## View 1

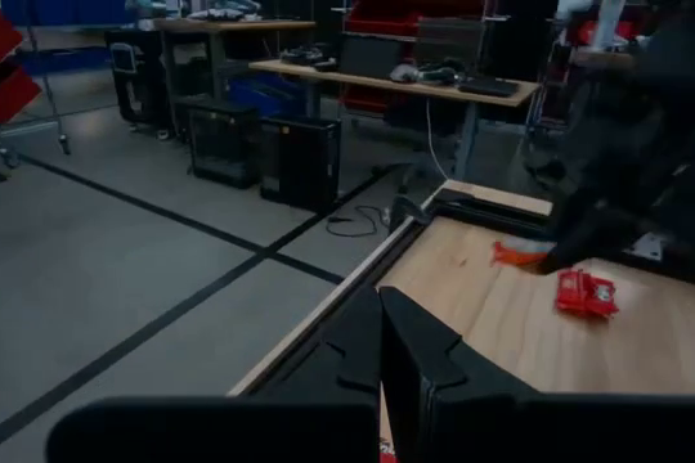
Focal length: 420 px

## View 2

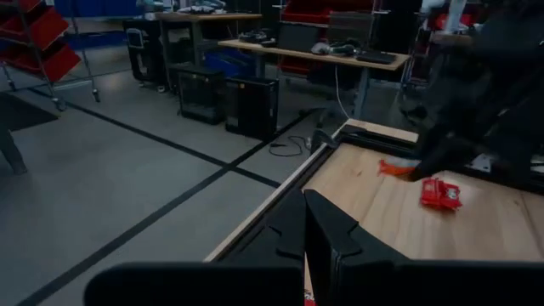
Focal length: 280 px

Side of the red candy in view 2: right.
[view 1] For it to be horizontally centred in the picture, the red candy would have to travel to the left.
